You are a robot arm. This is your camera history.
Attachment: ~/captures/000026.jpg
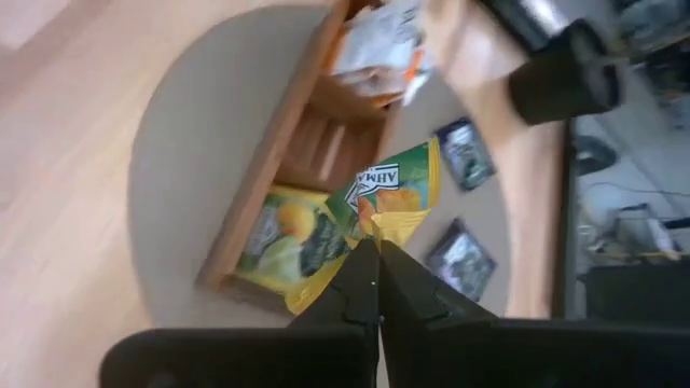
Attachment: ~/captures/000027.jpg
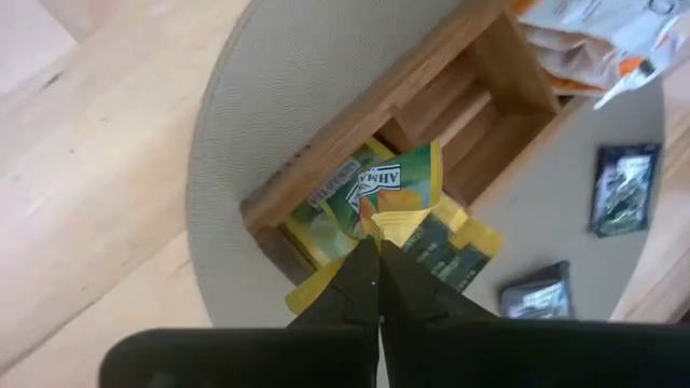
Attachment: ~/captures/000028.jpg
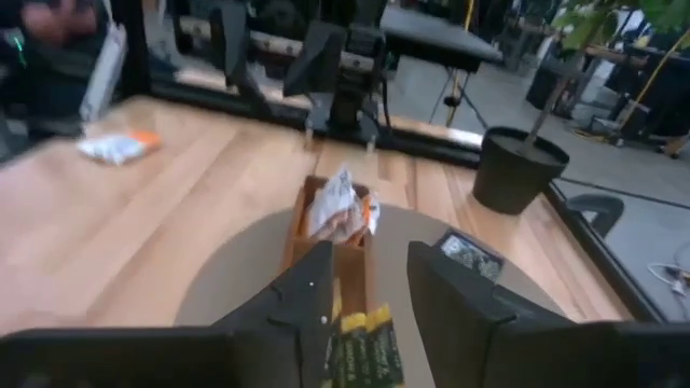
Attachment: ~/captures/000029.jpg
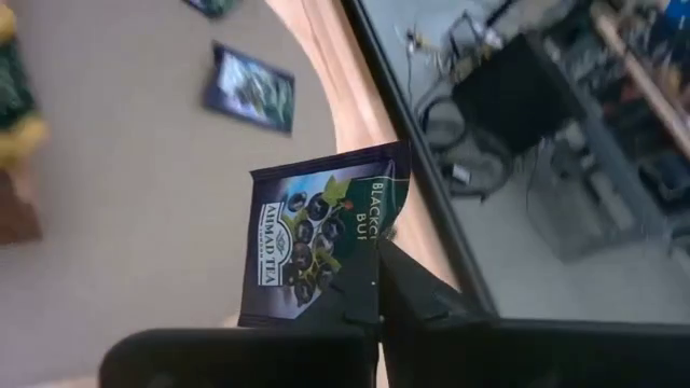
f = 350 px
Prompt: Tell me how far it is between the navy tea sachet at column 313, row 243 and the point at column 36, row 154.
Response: 0.176m

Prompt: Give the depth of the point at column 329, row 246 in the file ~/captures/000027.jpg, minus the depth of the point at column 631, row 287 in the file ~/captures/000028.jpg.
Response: -0.235m

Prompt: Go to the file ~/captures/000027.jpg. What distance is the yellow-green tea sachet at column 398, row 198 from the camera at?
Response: 0.126m

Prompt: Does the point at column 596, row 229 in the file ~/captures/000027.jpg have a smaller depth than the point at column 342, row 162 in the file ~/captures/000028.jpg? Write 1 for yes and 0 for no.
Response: 1

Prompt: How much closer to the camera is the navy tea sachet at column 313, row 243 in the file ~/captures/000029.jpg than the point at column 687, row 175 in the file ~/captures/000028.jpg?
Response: 3.253m

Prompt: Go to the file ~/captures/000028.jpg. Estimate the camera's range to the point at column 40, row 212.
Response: 0.343m

